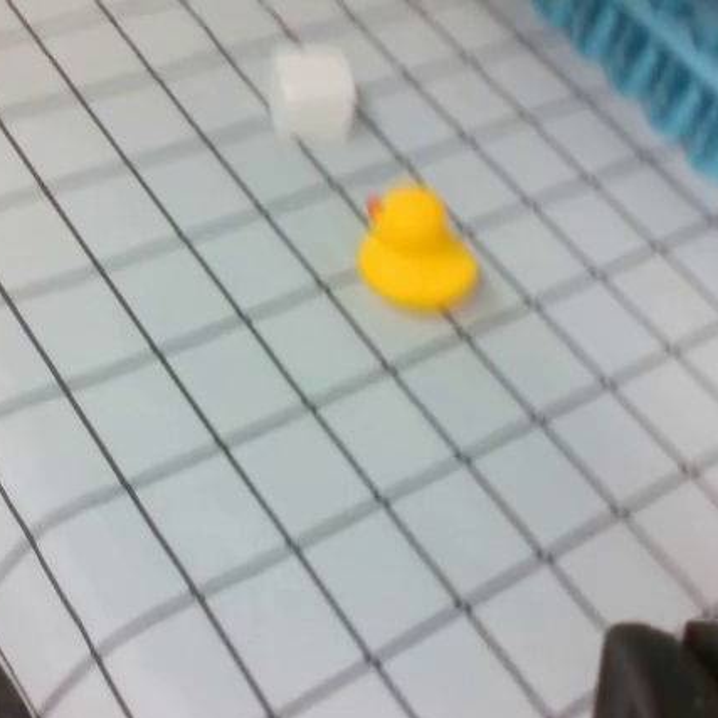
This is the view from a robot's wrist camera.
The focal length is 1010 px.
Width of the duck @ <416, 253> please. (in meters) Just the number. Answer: 0.041
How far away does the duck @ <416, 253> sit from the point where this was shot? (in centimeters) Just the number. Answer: 40.9
